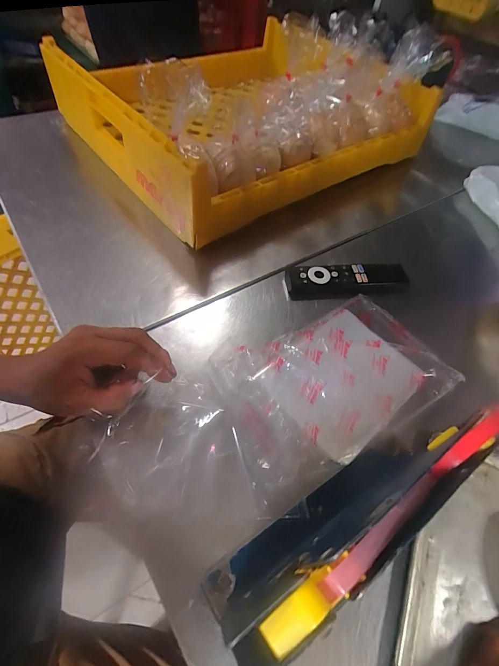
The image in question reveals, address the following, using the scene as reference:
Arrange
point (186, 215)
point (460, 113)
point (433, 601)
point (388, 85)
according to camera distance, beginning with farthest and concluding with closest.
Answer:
point (460, 113) → point (388, 85) → point (186, 215) → point (433, 601)

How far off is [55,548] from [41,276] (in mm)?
343

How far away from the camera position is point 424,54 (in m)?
0.57

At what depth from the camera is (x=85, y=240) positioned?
18.55 inches

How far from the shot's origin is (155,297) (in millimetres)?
422

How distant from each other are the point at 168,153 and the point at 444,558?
0.49 m

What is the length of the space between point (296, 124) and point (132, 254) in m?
0.29

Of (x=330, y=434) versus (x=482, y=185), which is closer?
(x=330, y=434)

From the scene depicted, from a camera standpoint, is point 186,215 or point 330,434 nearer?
point 330,434

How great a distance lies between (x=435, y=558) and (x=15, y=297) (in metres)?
0.99

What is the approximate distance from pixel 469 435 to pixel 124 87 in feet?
2.40

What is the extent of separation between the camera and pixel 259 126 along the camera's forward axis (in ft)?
1.41

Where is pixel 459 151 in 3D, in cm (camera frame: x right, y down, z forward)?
(50.6, -43.8, 80.6)

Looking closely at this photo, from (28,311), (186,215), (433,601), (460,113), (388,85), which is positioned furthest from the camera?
(28,311)

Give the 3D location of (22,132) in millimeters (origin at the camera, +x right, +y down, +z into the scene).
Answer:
(-398, -351, 586)

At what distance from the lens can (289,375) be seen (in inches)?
12.72

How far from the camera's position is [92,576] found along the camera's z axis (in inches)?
32.55

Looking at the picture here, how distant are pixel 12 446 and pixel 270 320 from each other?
1.343 ft

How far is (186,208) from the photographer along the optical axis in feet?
1.38

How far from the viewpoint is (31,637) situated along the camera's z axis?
360 millimetres

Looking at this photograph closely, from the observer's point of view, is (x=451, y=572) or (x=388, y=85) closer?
(x=451, y=572)

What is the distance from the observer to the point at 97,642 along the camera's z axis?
15.73 inches

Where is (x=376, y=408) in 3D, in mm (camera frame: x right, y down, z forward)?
(129, 77, 339)
